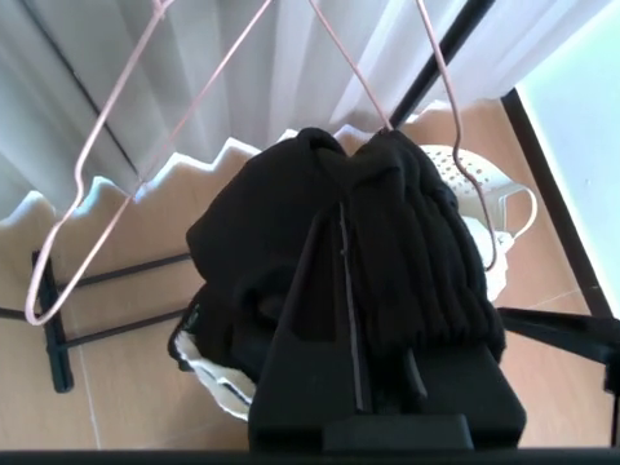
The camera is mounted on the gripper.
[request] How far is the spot at pixel x=398, y=74 from me, looking through this camera?
[reply] About 4.1ft.
[request] Please report the distance between the lens and the spot at pixel x=5, y=256.
[reply] About 4.1ft.
[request] Looking at this photo, what's the depth of the spot at pixel x=8, y=253?
[reply] About 4.1ft.
[request] The spot at pixel x=311, y=47 is less than 5ft from camera, true? (yes/no)
[reply] Yes.
[request] How far into the scene is the spot at pixel x=350, y=109, counting from the camera?
[reply] About 4.6ft.
[request] Is the spot at pixel x=189, y=397 nearer than 8ft to the camera or not? (yes/no)
[reply] Yes.
[request] Kindly provide the distance between the spot at pixel x=311, y=47 and the spot at pixel x=5, y=256.
[reply] About 3.5ft.
[request] How far does the spot at pixel x=554, y=186 lie from the point of view of this shot?
[reply] About 5.1ft.
